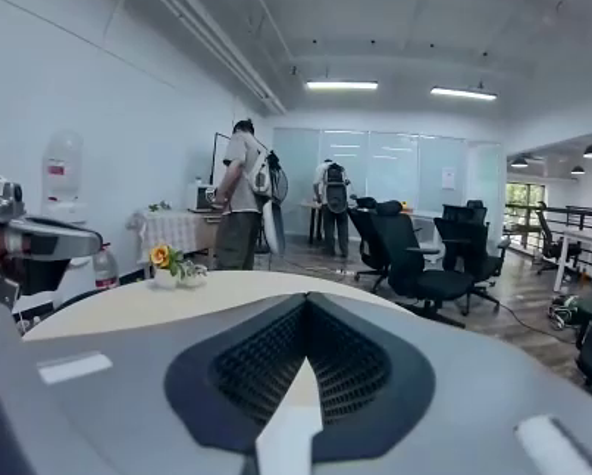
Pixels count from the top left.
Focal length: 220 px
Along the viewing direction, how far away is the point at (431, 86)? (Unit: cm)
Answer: about 349 cm
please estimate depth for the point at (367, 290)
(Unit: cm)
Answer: about 240 cm
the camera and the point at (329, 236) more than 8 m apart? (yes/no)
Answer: no
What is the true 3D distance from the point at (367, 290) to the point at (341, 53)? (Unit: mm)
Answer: about 3703 mm
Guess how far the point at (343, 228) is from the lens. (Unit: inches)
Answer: about 136 in
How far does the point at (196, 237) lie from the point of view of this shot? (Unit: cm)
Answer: about 193 cm
